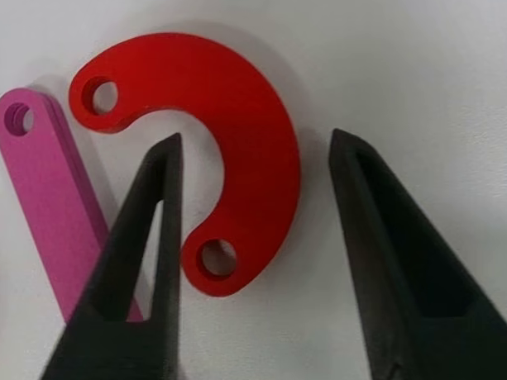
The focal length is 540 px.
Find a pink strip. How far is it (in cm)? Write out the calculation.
Location: (40, 154)
Opposite edges: (23, 211), (91, 185)
Size in the image = √((91 − 23)² + (211 − 185)²) = 73 px
Actual size ≈ 1.9 cm
Distance from the camera = focal length × actual size ÷ size in the image = 540 × 1.9 ÷ 73 = 14.1 cm
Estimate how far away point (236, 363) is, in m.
0.127
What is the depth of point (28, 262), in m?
0.143
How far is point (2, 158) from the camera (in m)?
0.145
